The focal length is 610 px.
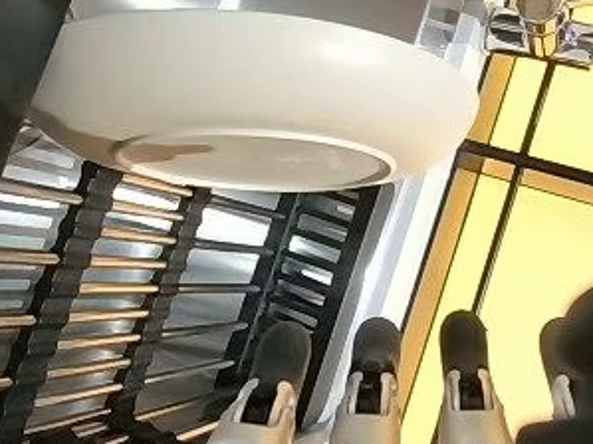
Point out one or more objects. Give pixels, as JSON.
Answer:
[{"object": "plate", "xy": [244, 102]}]

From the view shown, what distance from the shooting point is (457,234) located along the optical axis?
0.59 metres

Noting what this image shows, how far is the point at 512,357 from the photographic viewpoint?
555 mm

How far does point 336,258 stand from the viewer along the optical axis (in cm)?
46.5

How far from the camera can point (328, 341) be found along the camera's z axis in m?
0.47

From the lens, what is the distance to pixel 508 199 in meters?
0.57

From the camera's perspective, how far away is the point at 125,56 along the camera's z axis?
21.8cm

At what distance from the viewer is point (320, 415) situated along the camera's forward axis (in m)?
0.48
